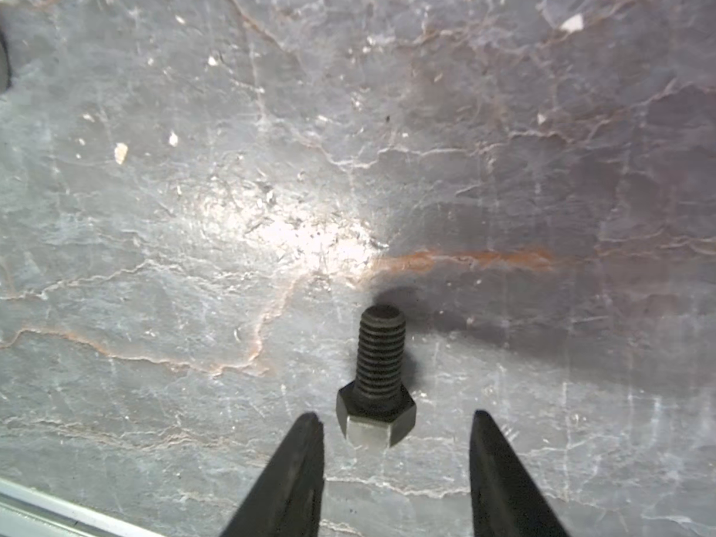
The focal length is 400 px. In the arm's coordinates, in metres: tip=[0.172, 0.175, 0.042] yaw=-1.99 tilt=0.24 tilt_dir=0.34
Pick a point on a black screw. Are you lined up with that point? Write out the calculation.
Black screw: at (378, 378)
Spot straight below the gripper: (404, 379)
Offset right in the picture ≈ -0.008 m
Offset up in the picture ≈ 0.002 m
Picture right, in the arm's axes = (cos(yaw), sin(yaw)) = (cos(-1.99), sin(-1.99)) = (-0.407, -0.913)
Picture up, in the arm's axes = (-sin(yaw), cos(yaw)) = (0.913, -0.407)
Move = offset right · picture right + offset up · picture up = -0.008 · (-0.407, -0.913) + 0.002 · (0.913, -0.407) = (0.005, 0.006) m
Target = tip + move = (0.172, 0.175) + (0.005, 0.006) = (0.177, 0.181) m
Length of the move = √(0.005² + 0.006²) = 0.008 m
Lined up (within 0.02 m)? 0.008 < 0.02, so yes
